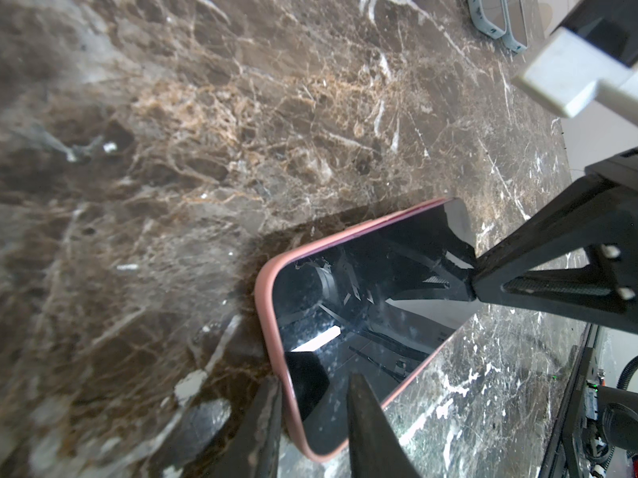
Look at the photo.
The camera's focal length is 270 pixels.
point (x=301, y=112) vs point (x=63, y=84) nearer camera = point (x=63, y=84)
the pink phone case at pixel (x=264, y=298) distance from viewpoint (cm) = 9
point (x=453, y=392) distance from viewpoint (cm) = 18
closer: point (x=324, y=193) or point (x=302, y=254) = point (x=302, y=254)
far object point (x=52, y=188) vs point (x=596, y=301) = point (x=596, y=301)
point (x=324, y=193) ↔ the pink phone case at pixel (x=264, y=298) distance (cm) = 6
